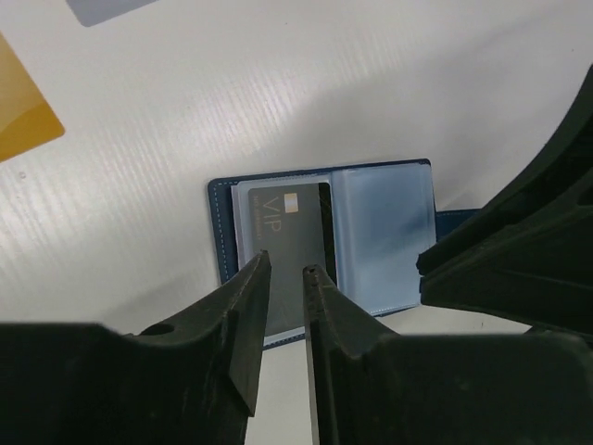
Q: How far back from the lens is the point at 332,37?
A: 9.0 inches.
Q: Depth of the glossy dark VIP card at pixel 289,227 from the viewer?
A: 8.4 inches.
Q: How far away does the point at 285,275 sit from the point where this was shot?
A: 8.4 inches.
Q: The point at 93,65 and the point at 335,50: how much farther off is the second one?
A: 2.1 inches.
Q: From the camera, how far is the point at 494,230?
A: 6.9 inches.
Q: Which of the point at 478,43 or the point at 62,50 is the shorter distance from the camera?
A: The point at 62,50.
